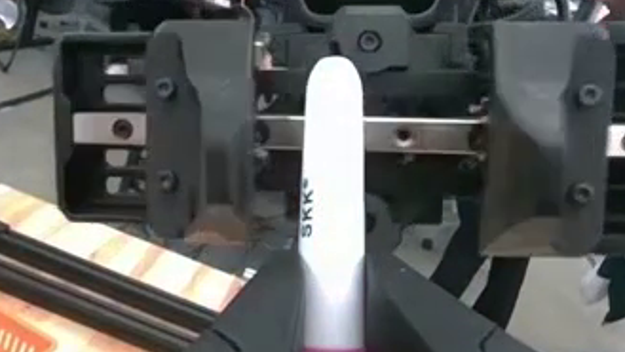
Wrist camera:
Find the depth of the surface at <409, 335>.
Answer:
Estimated at 78 mm.
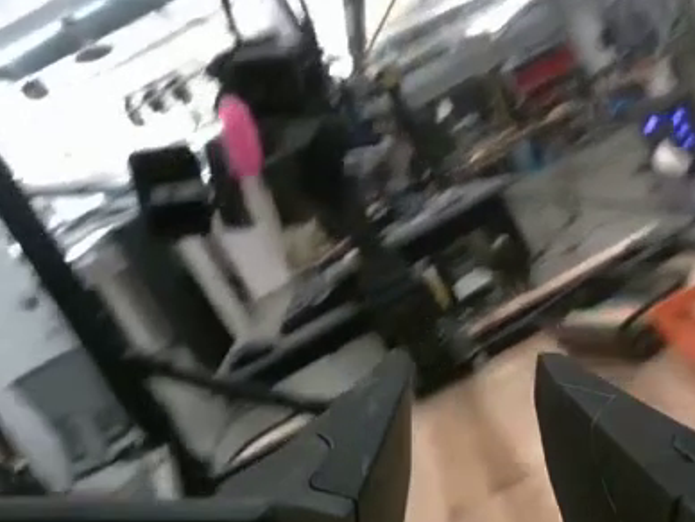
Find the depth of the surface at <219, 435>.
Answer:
Estimated at 858 mm.
